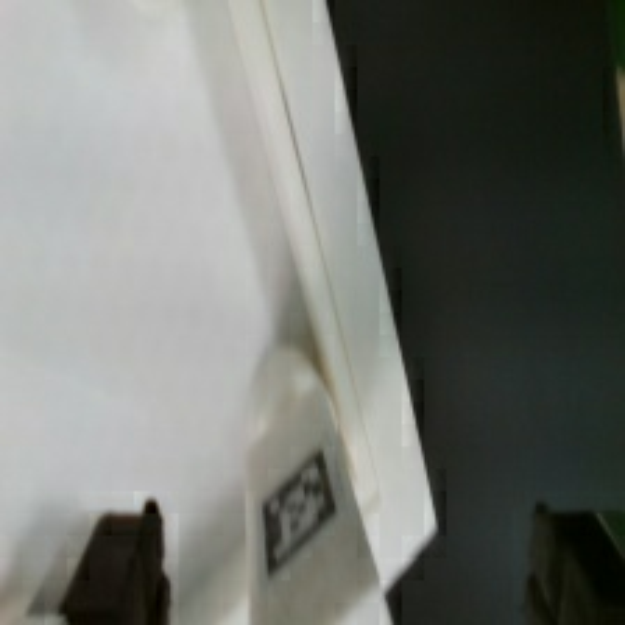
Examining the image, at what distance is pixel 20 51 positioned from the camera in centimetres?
15.1

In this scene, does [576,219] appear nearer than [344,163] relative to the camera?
No

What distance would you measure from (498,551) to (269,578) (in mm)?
167

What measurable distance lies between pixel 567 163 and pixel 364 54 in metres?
0.113

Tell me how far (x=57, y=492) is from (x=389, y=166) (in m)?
0.154

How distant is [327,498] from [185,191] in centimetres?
9.4

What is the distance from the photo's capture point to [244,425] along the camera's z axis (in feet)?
0.614

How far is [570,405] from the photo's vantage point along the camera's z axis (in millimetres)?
237

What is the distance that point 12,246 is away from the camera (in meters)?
0.157

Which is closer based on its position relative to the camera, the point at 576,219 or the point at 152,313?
the point at 152,313

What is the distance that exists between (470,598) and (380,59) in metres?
0.160

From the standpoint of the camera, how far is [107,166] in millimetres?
163

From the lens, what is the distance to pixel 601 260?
0.233 meters

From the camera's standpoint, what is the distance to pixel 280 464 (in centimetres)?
13.6

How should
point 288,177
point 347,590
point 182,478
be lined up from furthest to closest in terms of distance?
point 182,478 > point 288,177 > point 347,590

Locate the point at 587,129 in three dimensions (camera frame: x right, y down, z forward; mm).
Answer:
(136, -50, 223)

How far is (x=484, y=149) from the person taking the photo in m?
0.208

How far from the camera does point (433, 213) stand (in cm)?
20.4

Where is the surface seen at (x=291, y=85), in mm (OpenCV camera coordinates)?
(-9, -43, 152)

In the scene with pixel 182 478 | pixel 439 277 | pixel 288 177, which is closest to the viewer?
pixel 288 177

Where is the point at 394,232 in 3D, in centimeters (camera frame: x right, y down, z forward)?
(3.5, -1.9, 19.9)

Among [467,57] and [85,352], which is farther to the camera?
[467,57]

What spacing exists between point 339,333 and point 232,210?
2.01 inches
